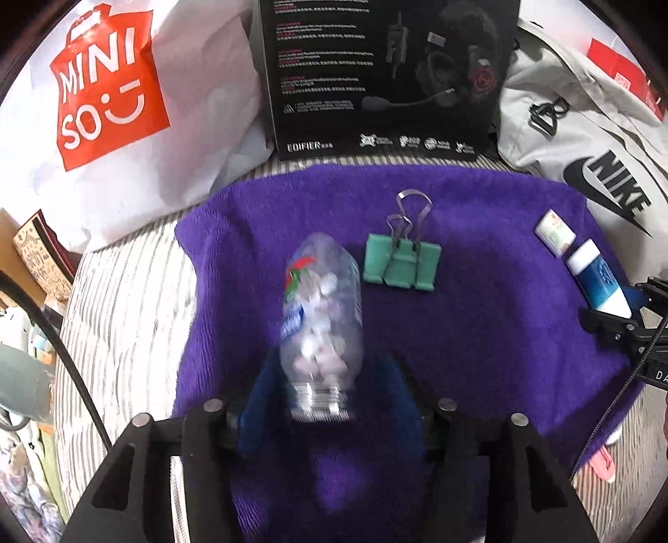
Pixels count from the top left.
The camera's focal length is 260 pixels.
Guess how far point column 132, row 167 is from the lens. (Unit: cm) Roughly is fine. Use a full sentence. From the lens, point column 132, row 167 is about 11 centimeters away.
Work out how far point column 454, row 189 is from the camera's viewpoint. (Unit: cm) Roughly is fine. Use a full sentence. Point column 454, row 189 lies at roughly 16 centimeters from the camera.
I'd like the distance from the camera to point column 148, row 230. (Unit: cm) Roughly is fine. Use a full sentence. In this image, the depth of point column 148, row 230 is roughly 18 centimeters.
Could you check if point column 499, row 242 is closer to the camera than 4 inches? no
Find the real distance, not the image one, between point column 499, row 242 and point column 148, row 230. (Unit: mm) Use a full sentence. The estimated distance from point column 148, row 230 to point column 499, row 242 is 289 millimeters.
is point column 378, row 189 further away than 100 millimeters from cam yes
